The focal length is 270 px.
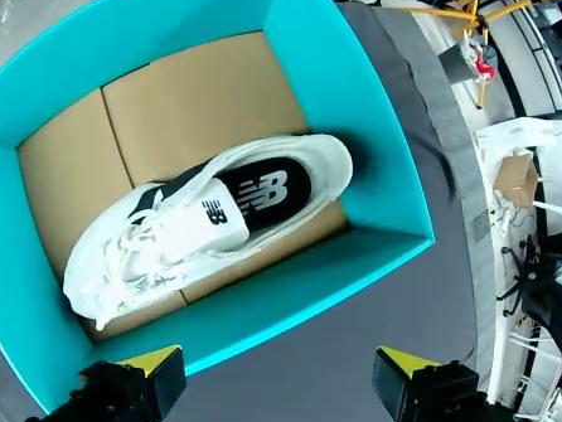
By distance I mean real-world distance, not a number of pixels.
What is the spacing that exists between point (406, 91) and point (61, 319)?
55.0cm

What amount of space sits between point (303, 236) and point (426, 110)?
0.29 meters

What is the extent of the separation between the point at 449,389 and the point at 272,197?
0.21 metres

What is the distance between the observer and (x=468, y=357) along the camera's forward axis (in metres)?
0.41

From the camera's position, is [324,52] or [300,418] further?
[300,418]

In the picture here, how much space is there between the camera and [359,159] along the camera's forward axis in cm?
24.2

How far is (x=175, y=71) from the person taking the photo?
0.26 meters

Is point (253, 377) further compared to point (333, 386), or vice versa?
point (333, 386)

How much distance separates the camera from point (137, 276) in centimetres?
18.5

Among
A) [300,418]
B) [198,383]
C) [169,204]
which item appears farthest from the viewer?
[300,418]

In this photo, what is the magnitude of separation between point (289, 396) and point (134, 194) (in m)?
0.32

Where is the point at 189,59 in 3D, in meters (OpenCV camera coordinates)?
(-0.106, -0.185, 0.267)

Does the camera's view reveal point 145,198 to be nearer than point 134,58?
Yes

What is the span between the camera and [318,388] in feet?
1.03

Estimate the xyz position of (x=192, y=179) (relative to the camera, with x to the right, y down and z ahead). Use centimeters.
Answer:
(-6.4, -2.4, 18.5)

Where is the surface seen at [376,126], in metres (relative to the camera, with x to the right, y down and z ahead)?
(0.076, -0.071, 0.200)

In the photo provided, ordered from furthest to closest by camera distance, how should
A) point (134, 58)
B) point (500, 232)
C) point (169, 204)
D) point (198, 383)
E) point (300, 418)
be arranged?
point (500, 232)
point (300, 418)
point (198, 383)
point (134, 58)
point (169, 204)

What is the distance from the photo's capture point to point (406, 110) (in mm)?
348

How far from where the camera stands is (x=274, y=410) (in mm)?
297

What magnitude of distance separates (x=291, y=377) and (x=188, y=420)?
0.16 metres

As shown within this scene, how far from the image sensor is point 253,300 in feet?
0.70

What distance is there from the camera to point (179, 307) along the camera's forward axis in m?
0.27

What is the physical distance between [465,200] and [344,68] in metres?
0.34
